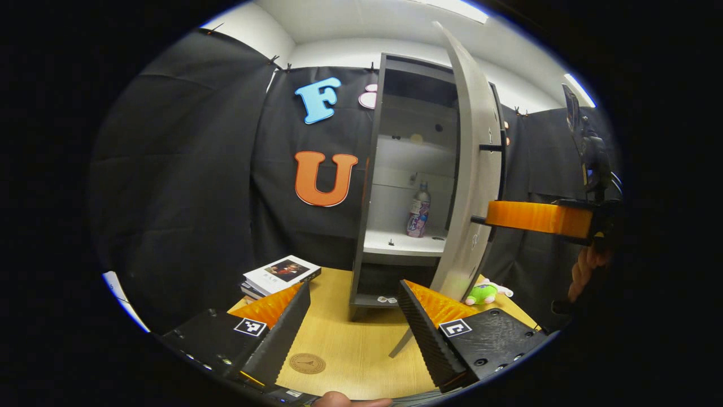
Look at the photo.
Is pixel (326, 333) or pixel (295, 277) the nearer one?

Pixel (326, 333).

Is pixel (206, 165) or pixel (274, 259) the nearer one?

Pixel (206, 165).

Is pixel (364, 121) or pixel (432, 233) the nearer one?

Pixel (432, 233).

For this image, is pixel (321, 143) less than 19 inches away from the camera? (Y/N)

N.

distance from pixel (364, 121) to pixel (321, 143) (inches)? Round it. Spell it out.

Ten inches.

